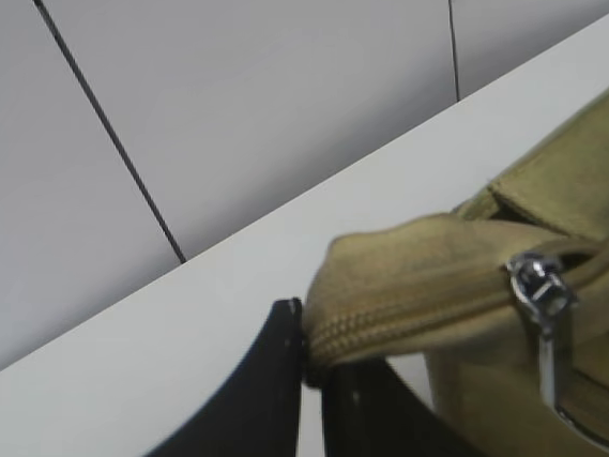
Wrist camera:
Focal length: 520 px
Estimate the distance that separates the grey panelled wall @ x=228, y=89 and the surface at x=278, y=256. Round it. Reply in plain English.
=> 0.16 meters
Check if the surface at x=187, y=411 is closer to camera than the surface at x=278, y=256.
=> Yes.
Please tell me the depth of the grey panelled wall @ x=228, y=89 as seen from the camera. Round it. Reply in plain English.
=> Depth: 0.47 meters.
Give me the depth of the surface at x=143, y=404. Round it. Reply in plain English.
=> Close to 0.38 meters.
For the surface at x=124, y=227 and the surface at x=401, y=335, whose distance to the camera is larger? Reply in plain English.
=> The surface at x=124, y=227, by depth.
How far off is the surface at x=46, y=1 from whoever took this picture? Round it. Reply in plain English.
=> Roughly 0.36 meters from the viewpoint.
What is the Euclidean distance between the surface at x=141, y=16 and the surface at x=143, y=404? Round it. Reply in plain English.
=> 0.29 meters
What depth does the camera see the surface at x=141, y=16 at? Round it. Reply in plain English.
=> Maybe 0.40 meters.
